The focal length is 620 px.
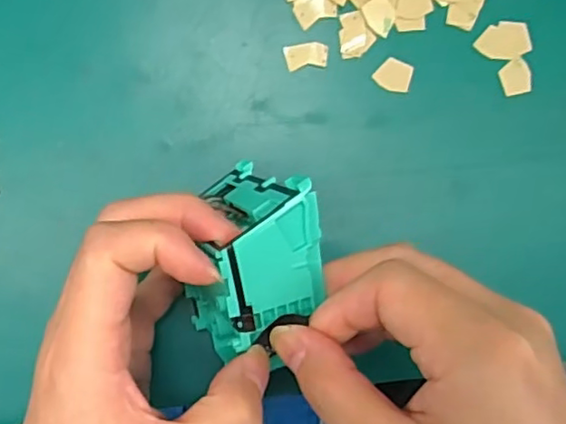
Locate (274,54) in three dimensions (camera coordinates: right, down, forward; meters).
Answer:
(-0.005, -0.073, 0.298)

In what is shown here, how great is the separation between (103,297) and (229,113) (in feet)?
0.425

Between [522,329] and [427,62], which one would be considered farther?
[427,62]

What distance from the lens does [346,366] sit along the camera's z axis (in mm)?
207

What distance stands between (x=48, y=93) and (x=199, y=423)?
17.6 cm

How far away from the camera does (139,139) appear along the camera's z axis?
0.955 ft

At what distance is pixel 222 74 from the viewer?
0.295 metres

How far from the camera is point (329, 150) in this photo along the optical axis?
0.974 feet

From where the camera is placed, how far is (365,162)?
297 mm

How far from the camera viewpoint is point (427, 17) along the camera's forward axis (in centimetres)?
30.3

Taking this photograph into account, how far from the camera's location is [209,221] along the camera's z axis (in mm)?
224

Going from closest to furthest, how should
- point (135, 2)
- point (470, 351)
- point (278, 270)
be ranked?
point (470, 351), point (278, 270), point (135, 2)

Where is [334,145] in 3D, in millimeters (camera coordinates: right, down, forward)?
(24, -31, 297)

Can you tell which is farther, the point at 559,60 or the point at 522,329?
the point at 559,60

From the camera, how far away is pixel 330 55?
30.0 cm

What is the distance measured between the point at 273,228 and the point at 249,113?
3.72 inches

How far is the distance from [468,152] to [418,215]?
3.8 centimetres

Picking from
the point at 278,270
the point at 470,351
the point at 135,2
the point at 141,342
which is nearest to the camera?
the point at 470,351

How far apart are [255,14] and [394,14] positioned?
65 mm

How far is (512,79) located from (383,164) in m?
0.074

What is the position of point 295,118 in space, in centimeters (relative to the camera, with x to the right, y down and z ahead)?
(0.5, -4.4, 29.7)

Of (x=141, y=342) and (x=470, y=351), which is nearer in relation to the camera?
(x=470, y=351)

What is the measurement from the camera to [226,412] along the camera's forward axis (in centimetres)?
19.5
